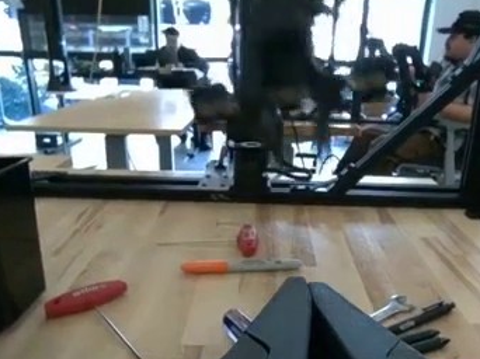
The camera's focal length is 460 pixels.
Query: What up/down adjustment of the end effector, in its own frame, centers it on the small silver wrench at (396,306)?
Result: 18.0 cm down
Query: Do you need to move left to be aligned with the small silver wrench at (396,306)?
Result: no
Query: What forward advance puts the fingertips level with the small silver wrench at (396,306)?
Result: 30.9 cm
